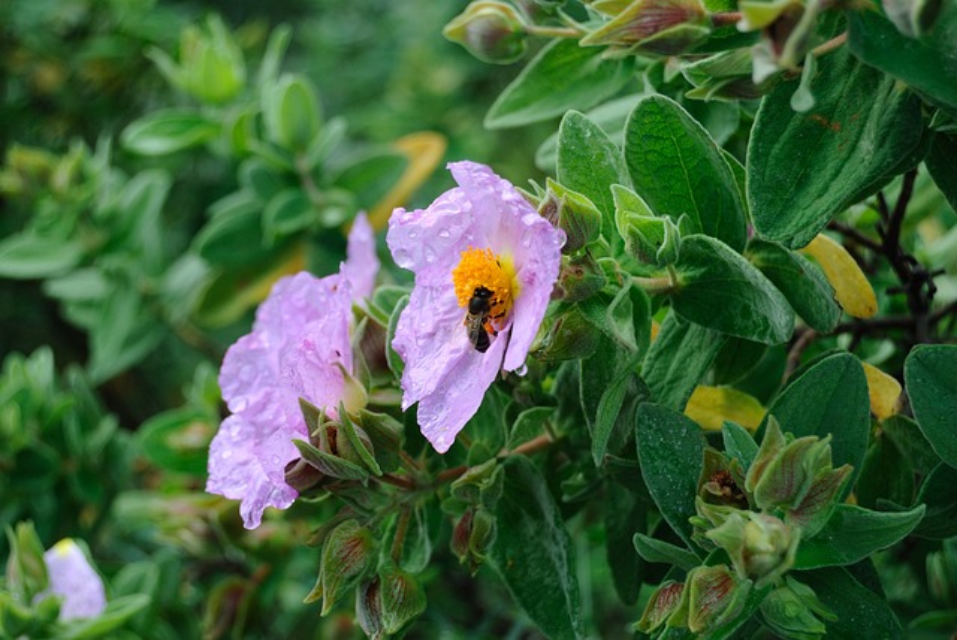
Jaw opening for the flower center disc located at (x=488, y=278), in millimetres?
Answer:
Around 13 mm
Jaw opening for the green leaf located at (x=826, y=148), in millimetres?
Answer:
Around 24 mm
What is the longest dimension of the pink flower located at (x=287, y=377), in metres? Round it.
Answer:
Around 0.06 m
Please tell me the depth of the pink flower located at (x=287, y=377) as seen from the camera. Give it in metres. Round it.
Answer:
Around 0.32 m
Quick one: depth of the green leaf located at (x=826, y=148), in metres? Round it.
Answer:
Around 0.31 m
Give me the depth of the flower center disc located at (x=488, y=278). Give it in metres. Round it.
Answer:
Around 0.31 m
